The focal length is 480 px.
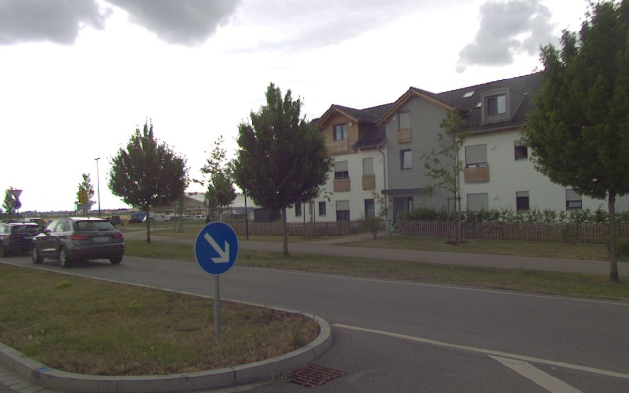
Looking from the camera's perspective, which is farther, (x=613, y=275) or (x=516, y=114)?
(x=516, y=114)

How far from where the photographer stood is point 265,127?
64.6 feet

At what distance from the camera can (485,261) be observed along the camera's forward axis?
1678 centimetres

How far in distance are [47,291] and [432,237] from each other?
68.1ft

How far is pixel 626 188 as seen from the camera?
11.3 meters

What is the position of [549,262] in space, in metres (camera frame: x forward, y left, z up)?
(15.92, -7.86, -2.16)

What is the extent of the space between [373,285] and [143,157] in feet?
66.7

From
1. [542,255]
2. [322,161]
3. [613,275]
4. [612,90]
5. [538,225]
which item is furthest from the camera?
[538,225]

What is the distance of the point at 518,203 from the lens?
27.5 metres

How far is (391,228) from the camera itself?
29.4m

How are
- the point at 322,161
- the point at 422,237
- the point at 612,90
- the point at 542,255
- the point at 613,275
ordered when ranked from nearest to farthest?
1. the point at 612,90
2. the point at 613,275
3. the point at 542,255
4. the point at 322,161
5. the point at 422,237

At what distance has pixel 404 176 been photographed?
108 feet

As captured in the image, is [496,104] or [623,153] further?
[496,104]

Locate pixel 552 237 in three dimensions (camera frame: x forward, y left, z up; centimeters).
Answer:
(2250, -1123, -187)

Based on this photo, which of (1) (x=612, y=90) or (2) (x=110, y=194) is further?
(2) (x=110, y=194)

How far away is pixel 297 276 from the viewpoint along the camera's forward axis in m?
11.6

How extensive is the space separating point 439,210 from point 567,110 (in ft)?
53.4

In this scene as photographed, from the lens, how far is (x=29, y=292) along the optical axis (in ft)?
31.3

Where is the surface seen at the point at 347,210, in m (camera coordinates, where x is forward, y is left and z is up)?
(36.45, -2.46, -1.00)

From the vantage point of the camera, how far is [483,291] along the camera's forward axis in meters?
8.93

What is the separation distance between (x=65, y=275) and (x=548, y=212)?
78.0ft

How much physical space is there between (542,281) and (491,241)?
42.6 feet

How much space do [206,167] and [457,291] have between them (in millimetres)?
27944
